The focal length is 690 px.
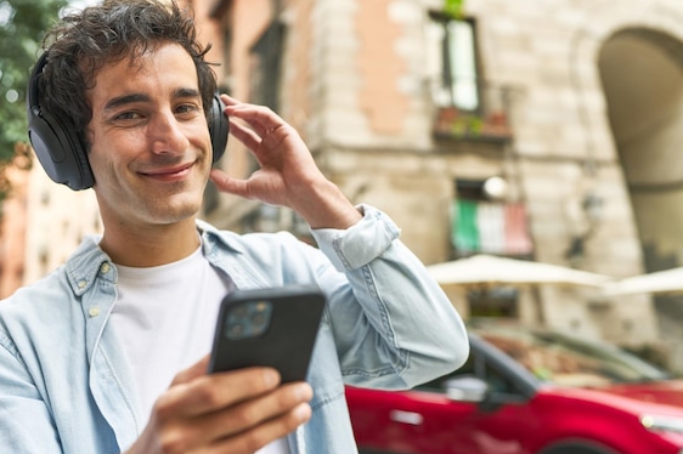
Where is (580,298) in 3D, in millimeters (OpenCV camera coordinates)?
(3913, 1165, 11376)

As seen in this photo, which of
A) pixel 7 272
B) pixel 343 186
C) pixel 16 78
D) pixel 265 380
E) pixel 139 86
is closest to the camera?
pixel 265 380

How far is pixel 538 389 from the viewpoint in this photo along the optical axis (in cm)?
401

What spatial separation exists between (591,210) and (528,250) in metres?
1.27

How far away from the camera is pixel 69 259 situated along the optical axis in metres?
1.35

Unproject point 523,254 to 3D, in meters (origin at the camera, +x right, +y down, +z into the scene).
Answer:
(2.98, 0.45, 11.38)

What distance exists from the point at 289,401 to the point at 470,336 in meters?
3.96

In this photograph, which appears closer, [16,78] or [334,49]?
[16,78]

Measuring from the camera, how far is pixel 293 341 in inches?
29.2

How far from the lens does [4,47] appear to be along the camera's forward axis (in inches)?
297

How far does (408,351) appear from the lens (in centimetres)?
134

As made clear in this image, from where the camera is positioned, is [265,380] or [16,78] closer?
[265,380]

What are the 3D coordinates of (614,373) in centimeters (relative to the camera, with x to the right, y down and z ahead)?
(177, 95, 450)

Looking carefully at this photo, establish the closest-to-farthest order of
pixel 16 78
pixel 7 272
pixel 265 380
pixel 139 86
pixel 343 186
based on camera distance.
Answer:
pixel 265 380 < pixel 139 86 < pixel 16 78 < pixel 343 186 < pixel 7 272

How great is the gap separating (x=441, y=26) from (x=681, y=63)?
209 inches

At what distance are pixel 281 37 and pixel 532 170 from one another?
16.8ft

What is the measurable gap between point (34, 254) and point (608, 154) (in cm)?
1865

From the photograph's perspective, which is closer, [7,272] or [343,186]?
[343,186]

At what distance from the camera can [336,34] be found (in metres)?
11.2

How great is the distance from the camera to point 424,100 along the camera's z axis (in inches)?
456

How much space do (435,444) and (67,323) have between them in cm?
333

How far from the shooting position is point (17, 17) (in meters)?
7.83

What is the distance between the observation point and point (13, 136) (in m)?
7.26
